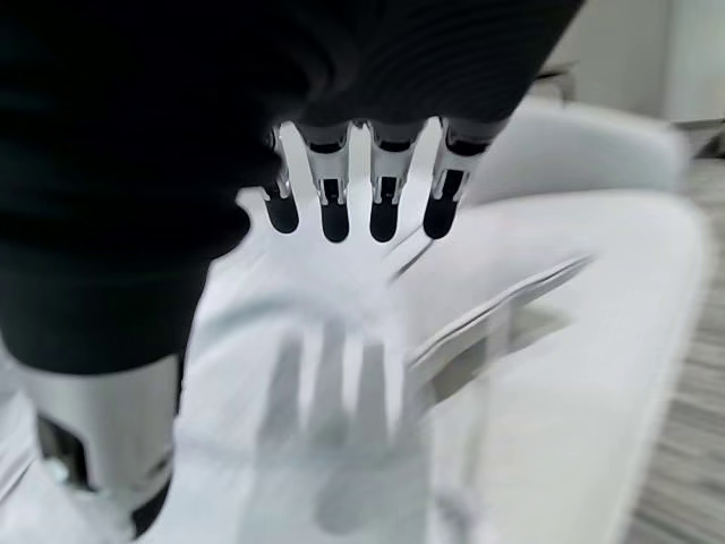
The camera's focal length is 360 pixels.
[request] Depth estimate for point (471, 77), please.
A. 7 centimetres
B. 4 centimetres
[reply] A
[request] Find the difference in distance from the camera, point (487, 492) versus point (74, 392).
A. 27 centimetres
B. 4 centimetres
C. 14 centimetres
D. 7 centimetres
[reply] C
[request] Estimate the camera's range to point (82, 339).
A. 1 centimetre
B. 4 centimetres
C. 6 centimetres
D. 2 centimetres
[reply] C
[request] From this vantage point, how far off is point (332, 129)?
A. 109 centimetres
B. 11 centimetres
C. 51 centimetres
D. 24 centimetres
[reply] B
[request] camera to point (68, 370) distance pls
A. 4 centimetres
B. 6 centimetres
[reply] B
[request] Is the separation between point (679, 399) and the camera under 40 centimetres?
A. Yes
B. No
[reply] A
